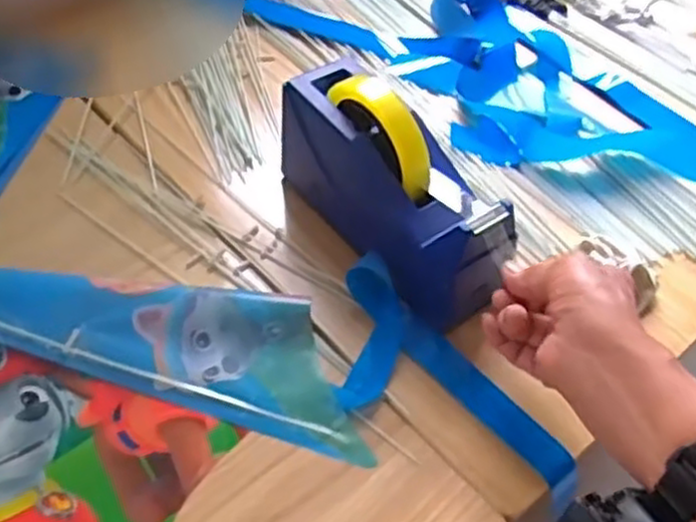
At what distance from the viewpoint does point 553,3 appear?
80.0 centimetres

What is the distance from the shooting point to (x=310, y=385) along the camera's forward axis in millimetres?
511

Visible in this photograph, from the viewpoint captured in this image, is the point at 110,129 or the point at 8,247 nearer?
the point at 8,247

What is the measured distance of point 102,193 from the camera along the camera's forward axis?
623 mm

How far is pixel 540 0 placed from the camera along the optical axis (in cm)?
80.3

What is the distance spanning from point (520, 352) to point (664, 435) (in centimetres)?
14.0

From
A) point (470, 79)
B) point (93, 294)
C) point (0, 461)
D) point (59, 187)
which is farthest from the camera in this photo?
point (470, 79)

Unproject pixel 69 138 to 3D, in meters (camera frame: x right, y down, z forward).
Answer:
(-0.234, -0.103, 0.656)

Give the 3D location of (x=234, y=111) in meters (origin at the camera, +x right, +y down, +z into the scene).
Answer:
(-0.099, -0.131, 0.676)

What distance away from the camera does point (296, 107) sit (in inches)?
22.42

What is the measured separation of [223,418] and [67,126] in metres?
0.32

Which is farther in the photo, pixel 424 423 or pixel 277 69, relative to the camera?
pixel 277 69

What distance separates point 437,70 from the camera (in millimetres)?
727

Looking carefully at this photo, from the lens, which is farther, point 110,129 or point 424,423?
point 110,129

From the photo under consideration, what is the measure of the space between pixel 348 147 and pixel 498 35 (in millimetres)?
282

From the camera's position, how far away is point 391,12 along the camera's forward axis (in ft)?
2.61

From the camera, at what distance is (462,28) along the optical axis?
0.75 meters

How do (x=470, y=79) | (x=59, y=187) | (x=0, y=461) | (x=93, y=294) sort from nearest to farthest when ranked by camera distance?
(x=0, y=461)
(x=93, y=294)
(x=59, y=187)
(x=470, y=79)

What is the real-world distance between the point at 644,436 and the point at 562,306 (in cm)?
8.2

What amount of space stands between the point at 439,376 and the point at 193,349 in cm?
16.8

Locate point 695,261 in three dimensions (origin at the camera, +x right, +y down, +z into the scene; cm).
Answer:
(27.7, 0.0, 59.7)

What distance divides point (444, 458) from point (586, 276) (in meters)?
0.15

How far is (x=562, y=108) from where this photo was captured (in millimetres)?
694
